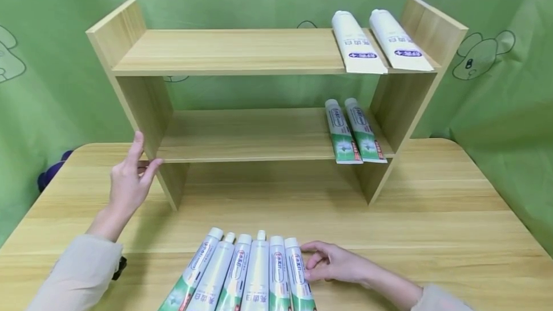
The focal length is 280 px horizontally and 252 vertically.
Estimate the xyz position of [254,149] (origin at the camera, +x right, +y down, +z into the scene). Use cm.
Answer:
(-3.7, -1.2, 46.7)

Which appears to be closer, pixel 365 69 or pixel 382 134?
pixel 365 69

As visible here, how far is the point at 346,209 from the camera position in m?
0.585

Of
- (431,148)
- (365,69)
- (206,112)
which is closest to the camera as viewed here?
(365,69)

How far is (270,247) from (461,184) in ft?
1.541

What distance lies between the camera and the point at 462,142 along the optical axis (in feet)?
2.368

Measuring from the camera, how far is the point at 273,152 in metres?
0.466

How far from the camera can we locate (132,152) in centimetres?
40.2

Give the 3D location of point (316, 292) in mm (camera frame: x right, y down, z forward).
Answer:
(65, 249, 468)

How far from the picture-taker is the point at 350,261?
414mm

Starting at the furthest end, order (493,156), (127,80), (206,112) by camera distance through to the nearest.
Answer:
(493,156) > (206,112) > (127,80)

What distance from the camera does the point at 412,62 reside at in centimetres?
32.5

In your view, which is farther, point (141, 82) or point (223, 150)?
point (223, 150)

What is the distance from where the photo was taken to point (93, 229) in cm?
38.8

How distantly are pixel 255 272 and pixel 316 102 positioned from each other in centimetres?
41.1

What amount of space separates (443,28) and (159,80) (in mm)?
427

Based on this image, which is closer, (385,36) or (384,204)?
(385,36)

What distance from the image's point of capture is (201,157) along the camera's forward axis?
0.453 metres

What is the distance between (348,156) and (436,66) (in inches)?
7.19

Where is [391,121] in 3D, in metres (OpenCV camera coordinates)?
(0.196, -0.064, 0.470)

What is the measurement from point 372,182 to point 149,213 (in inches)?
18.27

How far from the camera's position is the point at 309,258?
50.1 centimetres

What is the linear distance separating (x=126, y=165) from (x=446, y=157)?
0.716 metres
